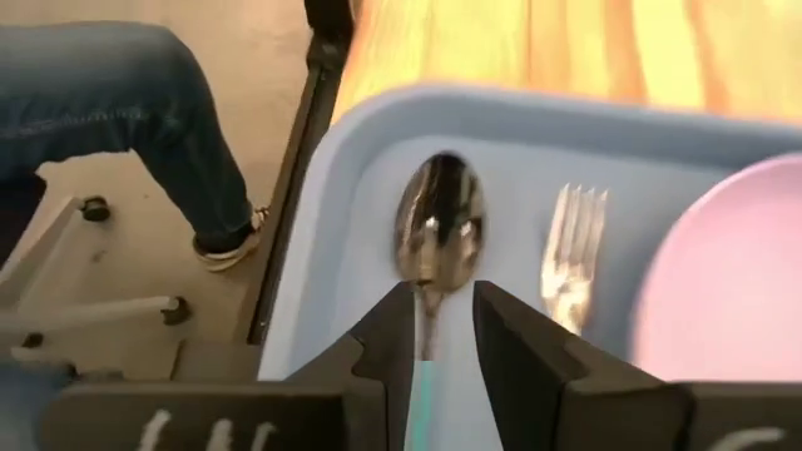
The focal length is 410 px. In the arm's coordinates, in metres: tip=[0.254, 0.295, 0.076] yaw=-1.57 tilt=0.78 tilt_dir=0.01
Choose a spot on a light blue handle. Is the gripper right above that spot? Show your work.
Light blue handle: pixel (426, 388)
Where the gripper would land: (429, 341)
Offset right in the picture ≈ -0.001 m
Offset up in the picture ≈ -0.020 m
Picture right, in the arm's axes = (cos(yaw), sin(yaw)) = (cos(-1.57), sin(-1.57)) = (0.001, -1.000)
Picture up, in the arm's axes = (-sin(yaw), cos(yaw)) = (1.000, 0.001)
Move = offset right × picture right + offset up × picture up = -0.001 × (0.001, -1.000) + (-0.020) × (1.000, 0.001) = (-0.020, 0.001) m
Goal = tip + move = (0.254, 0.295) + (-0.020, 0.001) = (0.234, 0.296) m
Length of the move = √((-0.020)² + 0.001²) = 0.02002 m
Lined up (within 0.02 m)? 0.02002 ≥ 0.02, so no
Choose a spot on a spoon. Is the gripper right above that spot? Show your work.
Spoon: pixel (437, 226)
Where the gripper would land: (429, 341)
Offset right in the picture ≈ 0.004 m
Offset up in the picture ≈ 0.046 m
Picture right, in the arm's axes = (cos(yaw), sin(yaw)) = (cos(-1.57), sin(-1.57)) = (0.001, -1.000)
Picture up, in the arm's axes = (-sin(yaw), cos(yaw)) = (1.000, 0.001)
Move = offset right × picture right + offset up × picture up = 0.004 × (0.001, -1.000) + 0.046 × (1.000, 0.001) = (0.046, -0.004) m
Goal = tip + move = (0.254, 0.295) + (0.046, -0.004) = (0.300, 0.291) m
Length of the move = √(0.046² + (-0.004)²) = 0.046 m
Lined up (within 0.02 m)? 0.046 ≥ 0.02, so no
